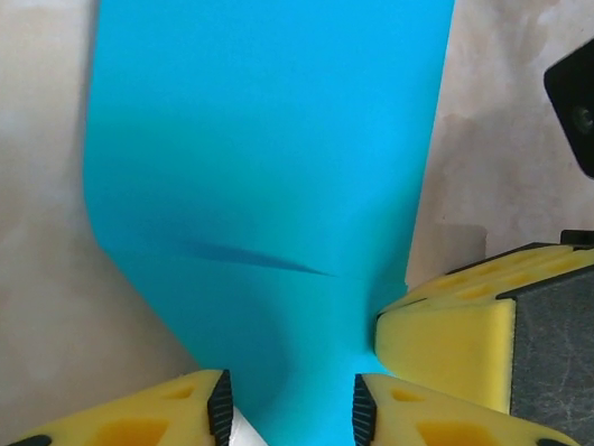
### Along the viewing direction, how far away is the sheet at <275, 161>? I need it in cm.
Around 11.2 centimetres.

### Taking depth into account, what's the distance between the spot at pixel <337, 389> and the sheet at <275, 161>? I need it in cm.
Roughly 6.7 centimetres in a straight line.

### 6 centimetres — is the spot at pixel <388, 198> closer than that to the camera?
no

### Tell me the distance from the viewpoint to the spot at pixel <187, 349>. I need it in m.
Somewhere near 0.100 metres.

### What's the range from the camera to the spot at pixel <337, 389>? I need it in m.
Looks like 0.126 metres.

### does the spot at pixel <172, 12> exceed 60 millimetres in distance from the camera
yes

